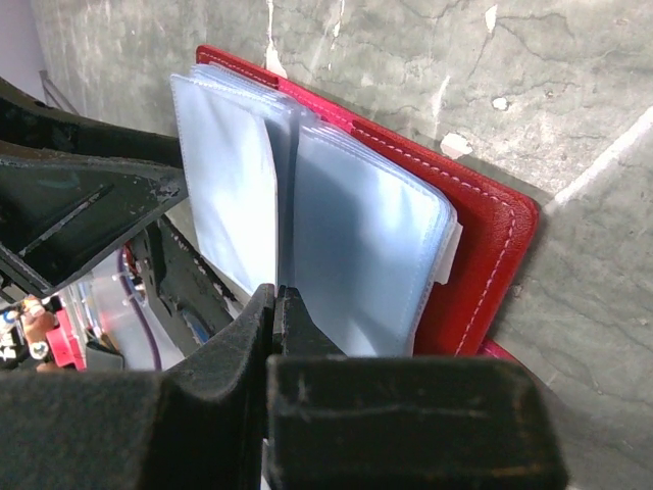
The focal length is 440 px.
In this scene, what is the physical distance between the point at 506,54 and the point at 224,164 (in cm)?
11.2

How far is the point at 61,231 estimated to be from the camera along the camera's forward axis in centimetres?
19.4

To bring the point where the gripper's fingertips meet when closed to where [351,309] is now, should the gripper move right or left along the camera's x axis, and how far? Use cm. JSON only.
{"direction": "right", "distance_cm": 2.4}

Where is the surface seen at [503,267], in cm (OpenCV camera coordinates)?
(4.1, 0.5, 10.6)

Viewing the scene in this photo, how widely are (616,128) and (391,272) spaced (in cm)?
6.3

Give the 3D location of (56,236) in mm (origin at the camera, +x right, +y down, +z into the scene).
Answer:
(-124, -4, 194)

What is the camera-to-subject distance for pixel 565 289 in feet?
0.33

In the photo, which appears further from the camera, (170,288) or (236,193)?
(170,288)

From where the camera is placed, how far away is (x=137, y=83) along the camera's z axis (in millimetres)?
280

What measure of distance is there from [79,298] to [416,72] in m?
1.07

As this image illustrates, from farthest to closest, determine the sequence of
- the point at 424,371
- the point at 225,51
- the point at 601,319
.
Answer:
the point at 225,51 > the point at 601,319 > the point at 424,371

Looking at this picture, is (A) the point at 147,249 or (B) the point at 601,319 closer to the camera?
(B) the point at 601,319

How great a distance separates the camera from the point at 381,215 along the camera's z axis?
4.90 inches

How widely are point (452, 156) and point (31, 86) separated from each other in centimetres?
63.5

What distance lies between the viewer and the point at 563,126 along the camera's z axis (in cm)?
9.1

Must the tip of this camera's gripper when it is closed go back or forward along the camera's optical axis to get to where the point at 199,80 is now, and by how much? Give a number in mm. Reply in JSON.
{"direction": "forward", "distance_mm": 24}

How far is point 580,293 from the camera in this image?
9.8 centimetres

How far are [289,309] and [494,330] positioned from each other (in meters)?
0.05

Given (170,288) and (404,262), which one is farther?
(170,288)

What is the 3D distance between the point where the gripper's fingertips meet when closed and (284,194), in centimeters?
3.6

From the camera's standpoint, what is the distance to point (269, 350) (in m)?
0.10

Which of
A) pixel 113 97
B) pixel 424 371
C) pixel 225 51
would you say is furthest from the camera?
pixel 113 97

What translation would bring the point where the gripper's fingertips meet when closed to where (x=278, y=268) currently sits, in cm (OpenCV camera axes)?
(-0.3, -0.9, 1.5)

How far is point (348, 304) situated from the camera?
0.484ft

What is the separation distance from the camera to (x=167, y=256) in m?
0.33

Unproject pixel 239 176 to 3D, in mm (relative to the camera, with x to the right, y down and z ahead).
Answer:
(-34, -27, 169)
